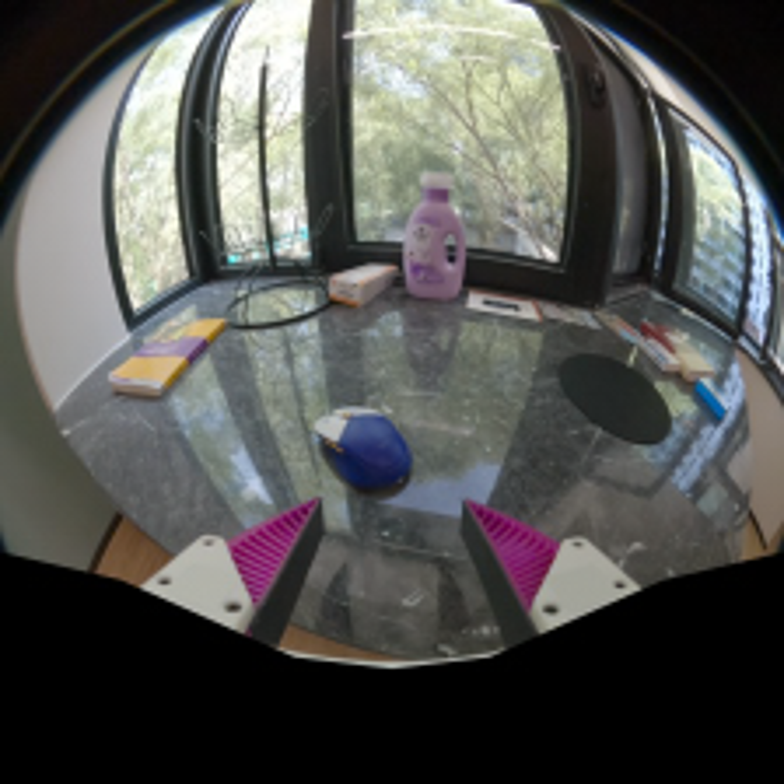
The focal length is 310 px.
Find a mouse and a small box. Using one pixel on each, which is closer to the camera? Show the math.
Mouse: pixel (362, 446), depth ≈ 26.3 cm
Small box: pixel (355, 288), depth ≈ 57.6 cm
Comparison: 26.3 < 57.6
Answer: mouse
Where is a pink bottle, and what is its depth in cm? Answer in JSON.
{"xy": [428, 267], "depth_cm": 58.6}
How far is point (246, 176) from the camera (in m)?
0.665
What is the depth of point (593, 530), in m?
0.214
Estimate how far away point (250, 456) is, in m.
0.293
